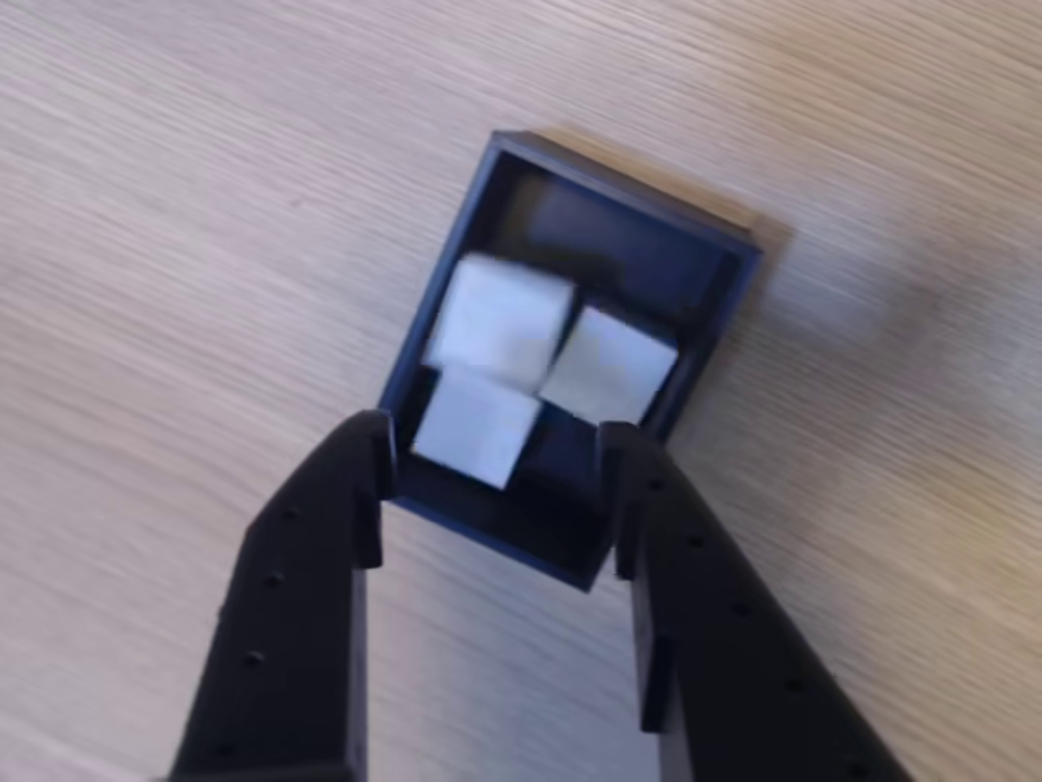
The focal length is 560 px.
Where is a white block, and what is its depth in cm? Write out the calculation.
Position in the image: (609, 373)
Opposite edges: (586, 419), (633, 327)
Size in the image = √((633 - 586)² + (419 - 327)²) = 103 px
Physical size ≈ 2.2 cm
Depth = focal length × physical size / size in the image = 560 × 2.2 / 103 = 12.0 cm
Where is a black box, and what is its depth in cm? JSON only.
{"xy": [648, 259], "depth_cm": 12.9}
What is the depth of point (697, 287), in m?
0.129
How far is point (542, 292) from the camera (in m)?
0.115
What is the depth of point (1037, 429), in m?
0.130
